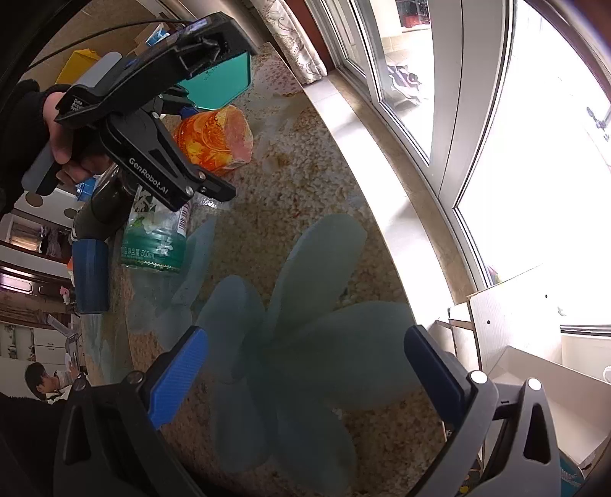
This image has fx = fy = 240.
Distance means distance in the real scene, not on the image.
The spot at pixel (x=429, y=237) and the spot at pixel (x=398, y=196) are 0.211 m apart.
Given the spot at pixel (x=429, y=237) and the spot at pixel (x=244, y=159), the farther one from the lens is the spot at pixel (x=429, y=237).
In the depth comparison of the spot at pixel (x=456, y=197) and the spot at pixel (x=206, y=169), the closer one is the spot at pixel (x=206, y=169).
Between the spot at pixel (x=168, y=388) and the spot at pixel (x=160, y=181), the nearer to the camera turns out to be the spot at pixel (x=168, y=388).
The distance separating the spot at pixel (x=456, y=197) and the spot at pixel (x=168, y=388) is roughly 0.814 m.
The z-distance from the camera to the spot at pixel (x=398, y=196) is 0.893 m.
